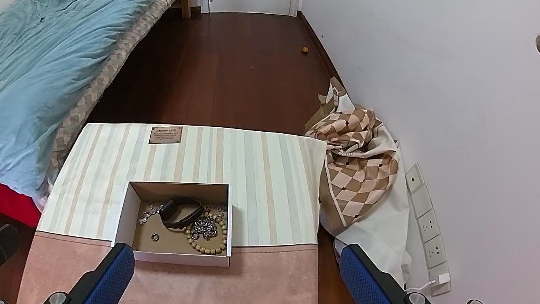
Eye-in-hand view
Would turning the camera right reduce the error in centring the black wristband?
No
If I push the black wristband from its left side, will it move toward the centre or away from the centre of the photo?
Toward the centre
